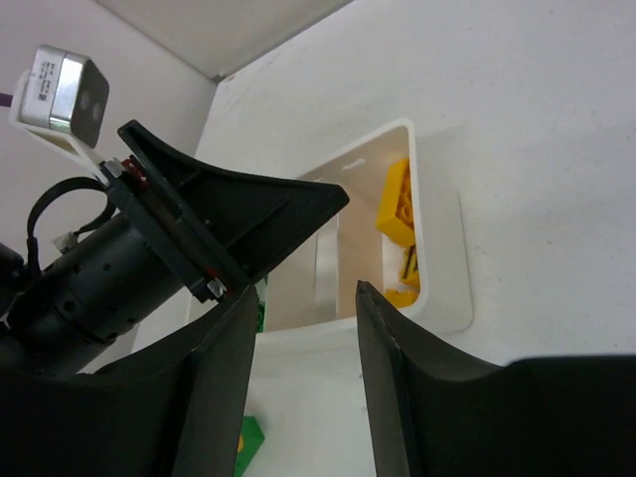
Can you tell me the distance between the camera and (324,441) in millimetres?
346

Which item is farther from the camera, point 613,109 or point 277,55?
point 277,55

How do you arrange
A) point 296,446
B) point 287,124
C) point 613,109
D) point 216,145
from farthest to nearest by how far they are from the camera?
point 216,145 → point 287,124 → point 296,446 → point 613,109

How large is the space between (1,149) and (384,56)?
0.630 m

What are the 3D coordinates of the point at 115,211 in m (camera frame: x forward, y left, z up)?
(0.215, 0.113, 0.017)

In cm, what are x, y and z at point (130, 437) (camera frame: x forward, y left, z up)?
(5.6, 2.7, -2.8)

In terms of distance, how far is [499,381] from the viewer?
4.0 centimetres

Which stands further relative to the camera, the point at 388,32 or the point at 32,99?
the point at 388,32

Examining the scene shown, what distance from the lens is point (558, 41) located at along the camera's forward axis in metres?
0.309

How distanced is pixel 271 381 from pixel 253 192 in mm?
273

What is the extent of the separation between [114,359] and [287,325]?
0.547 metres

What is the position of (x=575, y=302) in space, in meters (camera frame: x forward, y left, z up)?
(0.244, -0.161, -0.038)

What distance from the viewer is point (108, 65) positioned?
755 millimetres

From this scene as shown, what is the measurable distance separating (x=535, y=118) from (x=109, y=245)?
0.309 m

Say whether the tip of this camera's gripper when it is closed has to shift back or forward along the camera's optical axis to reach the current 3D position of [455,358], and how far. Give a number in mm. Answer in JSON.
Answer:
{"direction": "back", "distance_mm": 71}

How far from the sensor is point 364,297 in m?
0.127

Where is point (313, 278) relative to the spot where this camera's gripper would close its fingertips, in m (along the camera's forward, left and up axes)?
(0.260, 0.001, -0.020)

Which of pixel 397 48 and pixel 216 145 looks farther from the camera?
pixel 216 145

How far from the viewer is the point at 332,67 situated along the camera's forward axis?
1.757 ft

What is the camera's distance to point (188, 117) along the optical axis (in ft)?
2.849

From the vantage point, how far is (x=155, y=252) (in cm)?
20.2

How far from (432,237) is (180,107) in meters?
0.774

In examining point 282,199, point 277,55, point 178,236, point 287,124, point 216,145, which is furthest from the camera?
point 216,145

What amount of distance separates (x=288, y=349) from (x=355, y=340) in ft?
0.323

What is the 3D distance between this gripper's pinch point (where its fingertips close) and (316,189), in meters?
0.086

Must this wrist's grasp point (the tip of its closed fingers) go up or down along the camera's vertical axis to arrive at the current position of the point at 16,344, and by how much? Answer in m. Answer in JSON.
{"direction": "down", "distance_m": 0.031}

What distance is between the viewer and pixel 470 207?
0.318m
